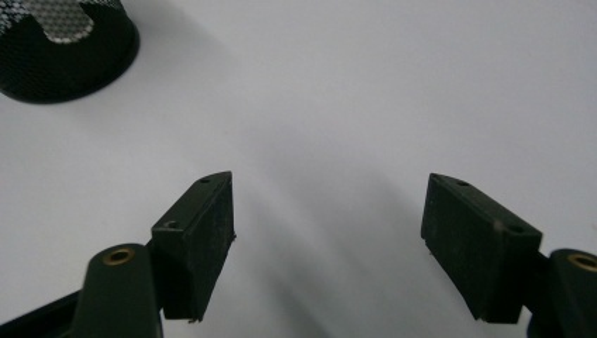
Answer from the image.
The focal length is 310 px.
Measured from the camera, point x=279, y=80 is 18 centimeters away.
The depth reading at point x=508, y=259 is 6 centimeters.
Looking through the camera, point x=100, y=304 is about 5 centimeters away.
